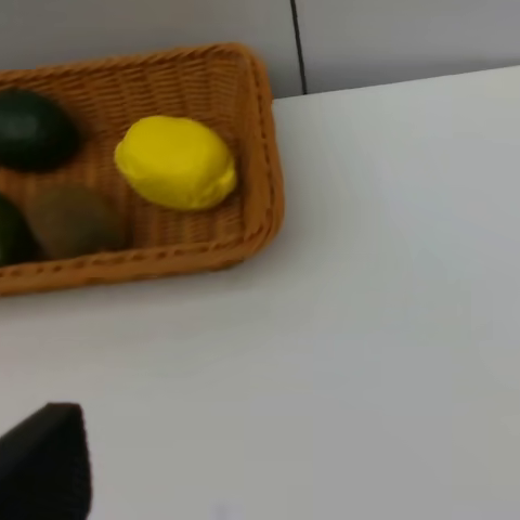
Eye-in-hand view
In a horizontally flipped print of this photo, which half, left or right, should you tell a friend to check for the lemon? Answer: right
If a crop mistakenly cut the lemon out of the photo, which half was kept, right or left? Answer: right
